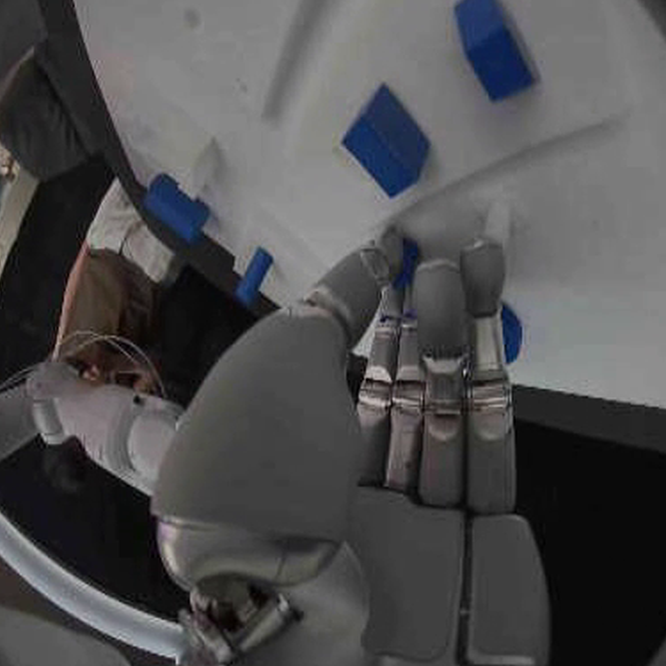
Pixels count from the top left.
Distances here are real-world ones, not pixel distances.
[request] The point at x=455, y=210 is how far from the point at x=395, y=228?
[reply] 3 centimetres
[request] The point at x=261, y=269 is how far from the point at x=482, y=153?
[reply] 17 centimetres
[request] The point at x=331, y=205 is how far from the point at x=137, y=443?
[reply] 29 centimetres
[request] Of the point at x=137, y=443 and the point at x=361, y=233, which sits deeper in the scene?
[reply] the point at x=137, y=443
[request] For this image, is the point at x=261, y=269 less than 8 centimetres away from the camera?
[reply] no
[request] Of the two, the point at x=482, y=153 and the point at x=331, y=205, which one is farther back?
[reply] the point at x=331, y=205
